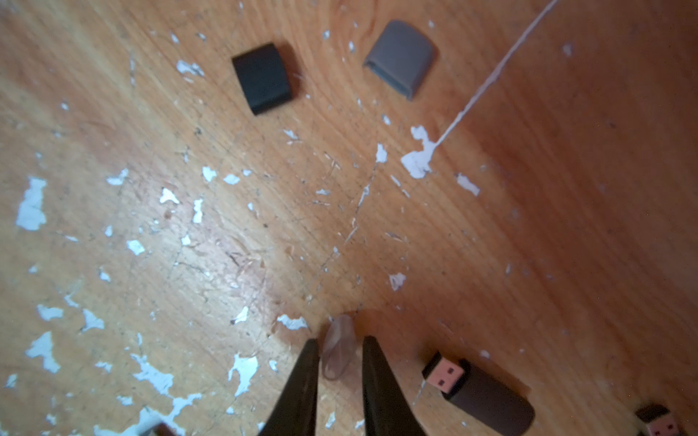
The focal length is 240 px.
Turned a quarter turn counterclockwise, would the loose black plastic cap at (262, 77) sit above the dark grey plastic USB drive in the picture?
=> no
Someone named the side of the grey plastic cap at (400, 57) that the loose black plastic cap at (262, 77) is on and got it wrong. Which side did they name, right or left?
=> right
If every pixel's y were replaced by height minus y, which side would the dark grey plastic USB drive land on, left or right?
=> right
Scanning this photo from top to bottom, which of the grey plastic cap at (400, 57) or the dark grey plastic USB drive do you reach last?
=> the dark grey plastic USB drive
